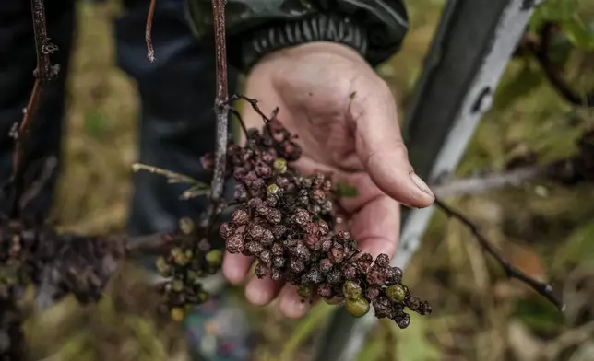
Query: Which one is less deep in the scene, the bare twig @ (500, 261) or the grape cluster @ (304, 232)?
[a] the grape cluster
[b] the bare twig
Result: [a]
Query: Which one is less deep in the scene, point (298, 6) or point (50, 72)?
[a] point (298, 6)
[b] point (50, 72)
Result: [b]
Query: Can you tell how far point (306, 20) is from the camera?
[a] 0.664 metres
[b] 0.398 metres
Result: [a]
